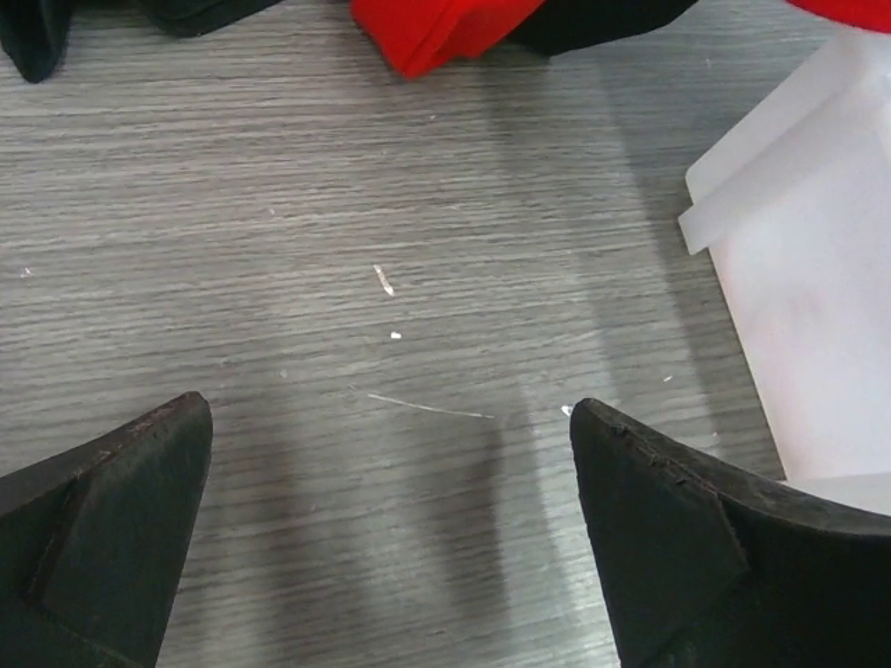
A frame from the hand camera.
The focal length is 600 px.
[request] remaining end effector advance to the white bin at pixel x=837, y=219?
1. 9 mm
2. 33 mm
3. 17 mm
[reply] 2.
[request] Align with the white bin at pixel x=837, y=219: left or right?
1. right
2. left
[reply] 1.
